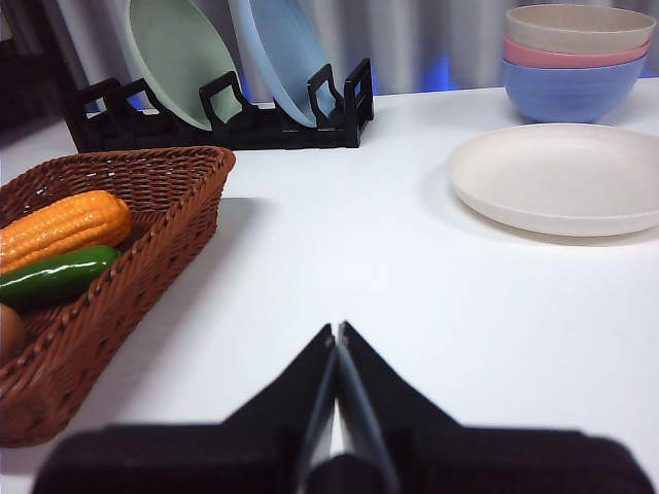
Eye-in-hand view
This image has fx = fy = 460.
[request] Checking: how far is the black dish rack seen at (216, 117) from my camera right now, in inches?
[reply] 23.9
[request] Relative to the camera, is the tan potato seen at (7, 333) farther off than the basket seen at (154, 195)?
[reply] No.
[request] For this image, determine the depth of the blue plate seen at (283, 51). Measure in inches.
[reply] 24.1
